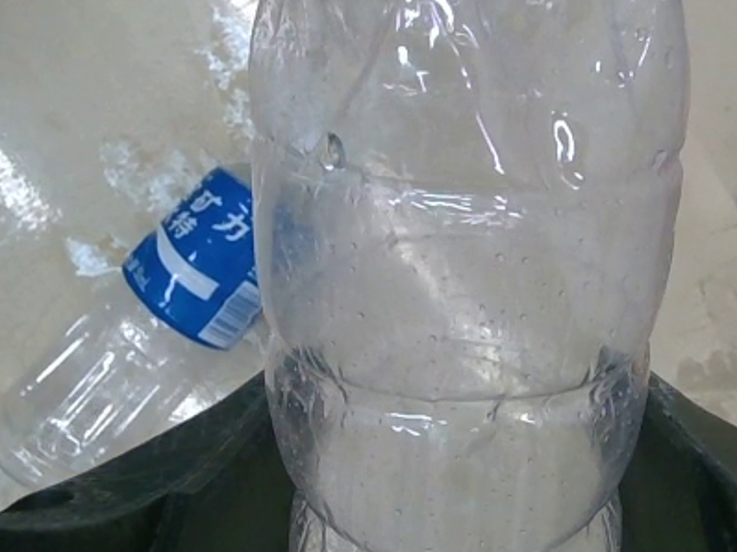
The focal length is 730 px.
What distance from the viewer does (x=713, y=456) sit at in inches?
3.27

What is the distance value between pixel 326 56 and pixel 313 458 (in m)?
0.047

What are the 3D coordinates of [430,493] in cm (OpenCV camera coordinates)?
(0.7, 2.5, 8.2)

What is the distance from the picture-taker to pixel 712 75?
413 mm

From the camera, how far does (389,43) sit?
7.3 centimetres

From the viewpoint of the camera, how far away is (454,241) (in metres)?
0.075

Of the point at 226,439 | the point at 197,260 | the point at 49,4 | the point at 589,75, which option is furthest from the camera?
the point at 49,4

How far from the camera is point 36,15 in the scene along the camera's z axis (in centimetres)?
39.0

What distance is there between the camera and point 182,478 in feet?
0.283

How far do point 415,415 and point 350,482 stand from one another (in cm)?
1.3

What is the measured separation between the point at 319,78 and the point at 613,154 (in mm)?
33

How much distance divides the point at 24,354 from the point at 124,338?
0.162 feet

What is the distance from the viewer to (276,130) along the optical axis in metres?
0.082

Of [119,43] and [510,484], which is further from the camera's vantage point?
[119,43]

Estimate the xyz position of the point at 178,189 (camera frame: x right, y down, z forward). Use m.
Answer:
(-0.098, -0.045, 0.398)

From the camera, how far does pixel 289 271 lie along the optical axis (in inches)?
3.33

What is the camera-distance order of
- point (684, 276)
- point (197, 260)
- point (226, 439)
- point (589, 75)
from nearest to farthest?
point (589, 75)
point (226, 439)
point (197, 260)
point (684, 276)

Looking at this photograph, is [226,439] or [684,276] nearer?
[226,439]

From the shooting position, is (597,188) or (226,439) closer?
(597,188)

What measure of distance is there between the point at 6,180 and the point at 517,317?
376mm

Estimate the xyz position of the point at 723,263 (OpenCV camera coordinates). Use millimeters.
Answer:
(215, -7, 418)

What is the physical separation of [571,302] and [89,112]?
1.200 feet

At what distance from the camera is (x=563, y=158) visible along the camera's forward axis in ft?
0.246
